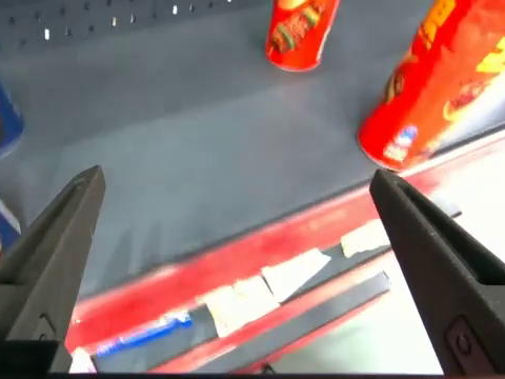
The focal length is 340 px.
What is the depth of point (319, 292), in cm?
68.4
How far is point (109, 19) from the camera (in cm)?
38.8
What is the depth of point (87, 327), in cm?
22.7
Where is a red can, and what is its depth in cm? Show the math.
Location: (302, 19)
Endpoints: (271, 27), (326, 37)
Size in the image = √((326 - 271)² + (37 - 27)²) = 56 px
True size ≈ 5.8 cm
Depth = focal length × true size / size in the image = 340 × 5.8 / 56 = 35.2 cm
